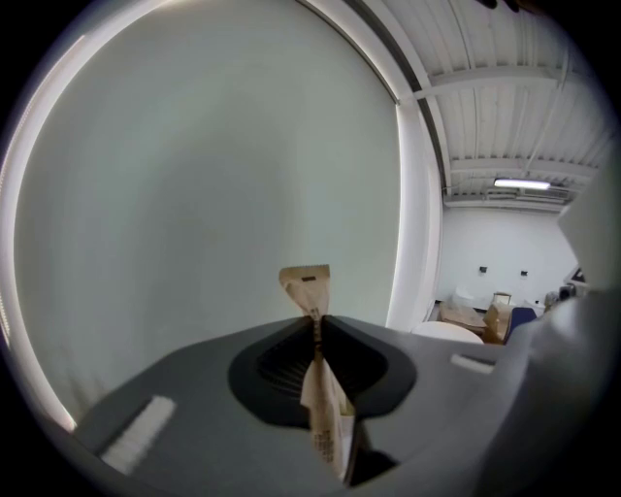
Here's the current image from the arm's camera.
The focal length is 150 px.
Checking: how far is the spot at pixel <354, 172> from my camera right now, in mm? 481
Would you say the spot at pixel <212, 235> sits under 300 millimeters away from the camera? yes
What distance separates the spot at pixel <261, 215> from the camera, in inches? 10.6
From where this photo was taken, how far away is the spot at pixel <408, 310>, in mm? 841
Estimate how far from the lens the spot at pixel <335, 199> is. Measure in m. 0.415
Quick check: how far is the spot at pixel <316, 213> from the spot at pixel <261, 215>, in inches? 5.9
